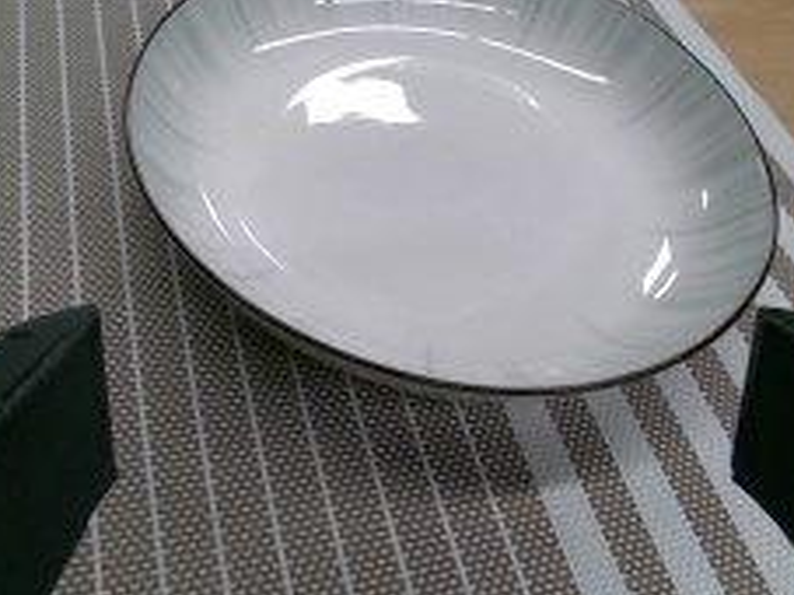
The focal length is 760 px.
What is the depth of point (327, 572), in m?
0.17
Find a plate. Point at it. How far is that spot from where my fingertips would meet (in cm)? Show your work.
Where the fingertips would meet: at (421, 351), depth: about 11.4 cm
Plate: at (452, 173), depth: about 24.3 cm
Ahead = object depth - fingertip depth = 24.3 - 11.4 = 12.9 cm
Right of the fingertips: about 2.1 cm
Down from the fingertips: about -4.8 cm
Straight-line distance = sqrt(ahead^2 + right^2 + down^2) = sqrt(12.9^2 + 2.1^2 + (-4.8)^2) = 13.9 cm
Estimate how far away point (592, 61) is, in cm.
26.0
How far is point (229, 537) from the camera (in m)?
0.17
